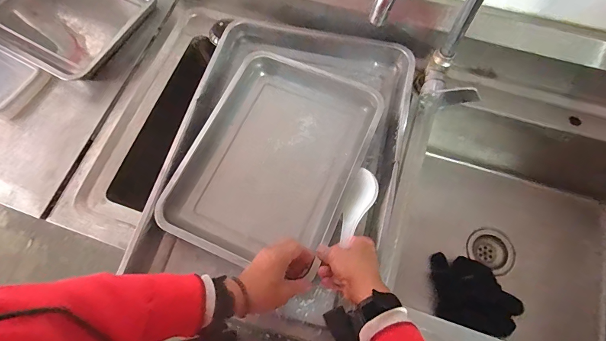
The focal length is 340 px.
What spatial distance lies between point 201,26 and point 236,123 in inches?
11.60

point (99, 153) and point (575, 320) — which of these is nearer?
point (99, 153)

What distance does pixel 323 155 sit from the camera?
2.085ft

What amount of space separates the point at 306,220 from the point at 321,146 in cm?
14.2

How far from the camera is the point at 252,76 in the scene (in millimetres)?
696

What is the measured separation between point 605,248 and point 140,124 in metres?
1.045

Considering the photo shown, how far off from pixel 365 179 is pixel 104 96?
1.820ft

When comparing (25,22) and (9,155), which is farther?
(25,22)

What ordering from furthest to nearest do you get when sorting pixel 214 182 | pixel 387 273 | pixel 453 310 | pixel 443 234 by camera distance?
pixel 443 234, pixel 453 310, pixel 214 182, pixel 387 273

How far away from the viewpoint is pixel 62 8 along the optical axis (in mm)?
964

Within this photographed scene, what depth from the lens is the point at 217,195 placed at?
62.3 centimetres

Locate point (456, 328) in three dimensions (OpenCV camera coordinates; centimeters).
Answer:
(24.8, 25.6, 55.6)

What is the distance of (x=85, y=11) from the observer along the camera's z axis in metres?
1.014

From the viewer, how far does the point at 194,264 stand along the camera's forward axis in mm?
582

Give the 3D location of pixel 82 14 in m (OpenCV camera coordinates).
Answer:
(-0.650, -0.459, 1.014)

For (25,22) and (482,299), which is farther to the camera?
(25,22)

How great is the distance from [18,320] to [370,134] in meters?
0.519

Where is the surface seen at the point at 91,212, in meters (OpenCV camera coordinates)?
(-0.388, 0.076, 0.629)

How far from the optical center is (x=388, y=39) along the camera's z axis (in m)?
0.698

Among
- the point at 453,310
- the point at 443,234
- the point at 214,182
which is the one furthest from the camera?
the point at 443,234

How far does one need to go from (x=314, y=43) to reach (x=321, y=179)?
312 mm

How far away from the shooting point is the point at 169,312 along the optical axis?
384 mm

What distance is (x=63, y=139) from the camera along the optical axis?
0.669 metres
